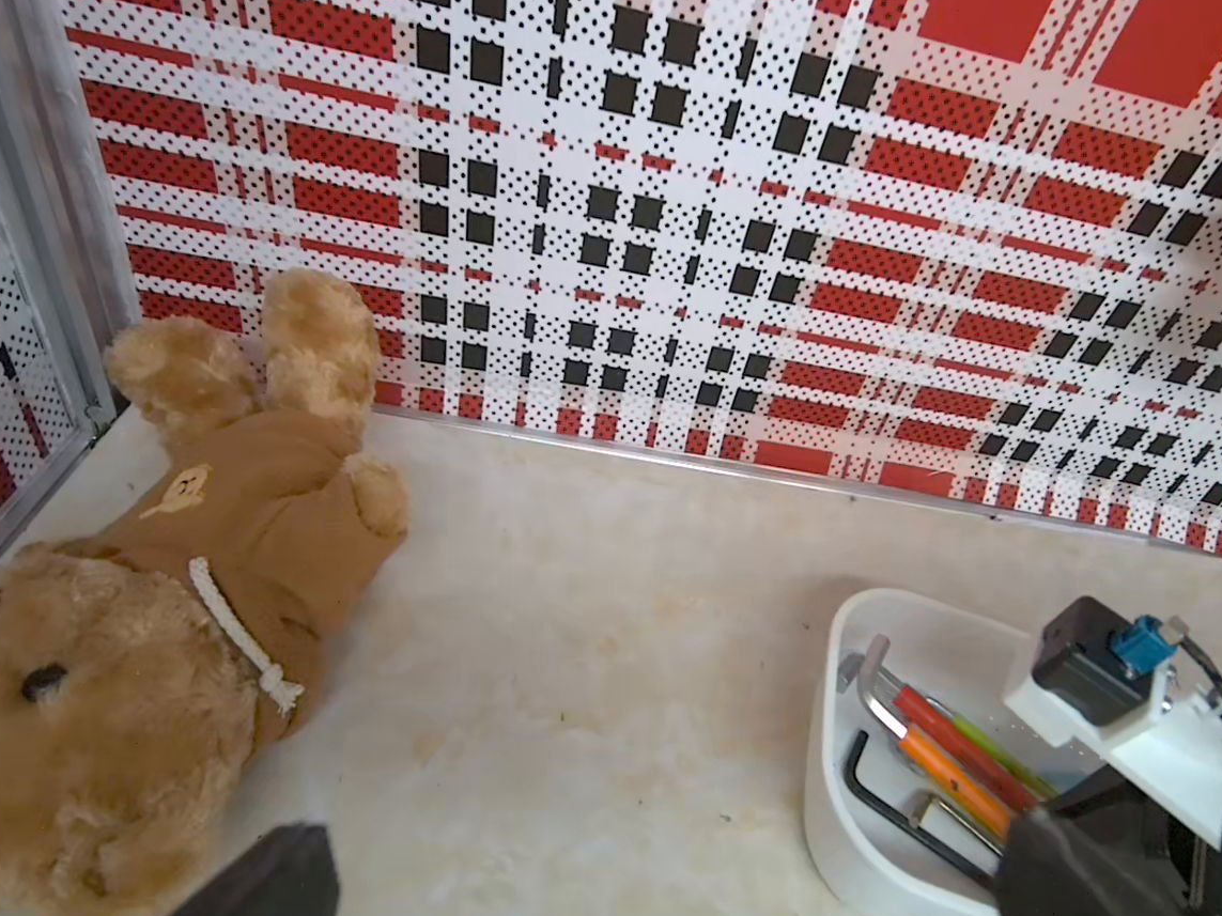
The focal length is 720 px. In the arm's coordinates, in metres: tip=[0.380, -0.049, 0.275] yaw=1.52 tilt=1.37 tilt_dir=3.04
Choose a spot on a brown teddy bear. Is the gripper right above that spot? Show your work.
Brown teddy bear: pixel (127, 653)
Going straight down, the gripper lands: below the picture
Gap right in the picture ~ -0.172 m
Gap up in the picture ~ 0.127 m
Picture right, in the arm's axes = (cos(yaw), sin(yaw)) = (cos(1.52), sin(1.52)) = (0.051, 0.999)
Picture up, in the arm's axes = (-sin(yaw), cos(yaw)) = (-0.999, 0.051)
Move = gap right * picture right + gap up * picture up = -0.172 * (0.051, 0.999) + 0.127 * (-0.999, 0.051) = (-0.136, -0.165) m
New position = tip + move = (0.380, -0.049) + (-0.136, -0.165) = (0.244, -0.214) m
Length of the move = sqrt((-0.136)**2 + (-0.165)**2) = 0.214 m
Lined up (within 0.02 m)? 0.214 >= 0.02, so no
